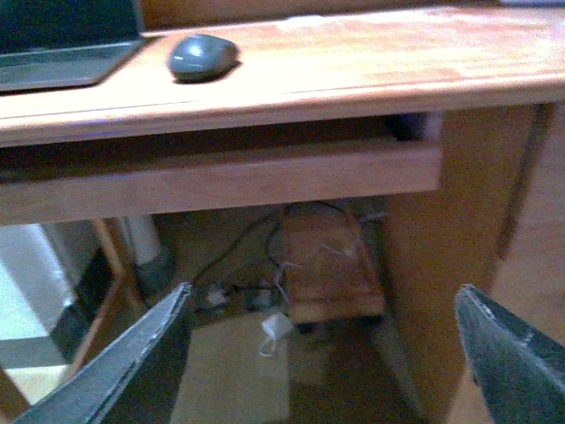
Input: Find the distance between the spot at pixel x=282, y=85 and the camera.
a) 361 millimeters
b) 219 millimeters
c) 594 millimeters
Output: a
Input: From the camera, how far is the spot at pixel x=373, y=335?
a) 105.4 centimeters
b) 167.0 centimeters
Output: a
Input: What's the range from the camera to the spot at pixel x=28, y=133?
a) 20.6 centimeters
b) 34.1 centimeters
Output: b
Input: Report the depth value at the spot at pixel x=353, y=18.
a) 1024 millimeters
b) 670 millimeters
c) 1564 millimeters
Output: b
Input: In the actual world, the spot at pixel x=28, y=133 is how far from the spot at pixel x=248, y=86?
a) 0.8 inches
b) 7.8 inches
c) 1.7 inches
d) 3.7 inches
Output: b
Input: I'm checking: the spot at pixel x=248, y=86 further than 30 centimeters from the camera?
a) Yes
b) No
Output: a
